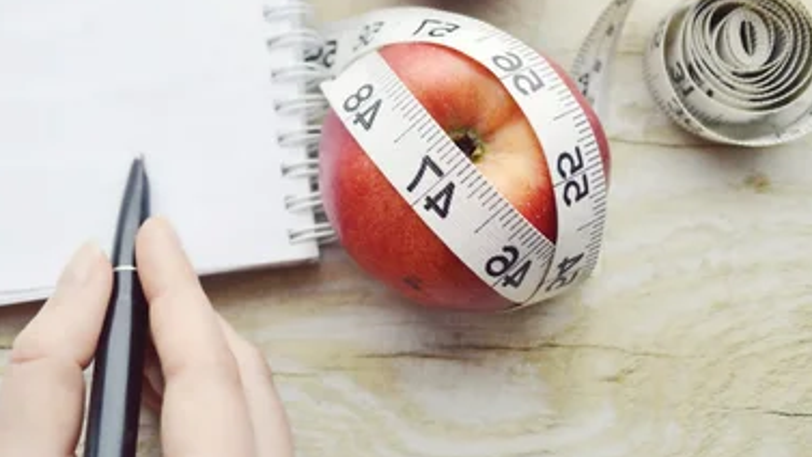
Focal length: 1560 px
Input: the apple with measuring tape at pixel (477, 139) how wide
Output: 7 cm
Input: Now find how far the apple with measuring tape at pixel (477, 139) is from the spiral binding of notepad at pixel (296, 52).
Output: 6 cm
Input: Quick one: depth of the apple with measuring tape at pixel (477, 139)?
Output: 38 cm
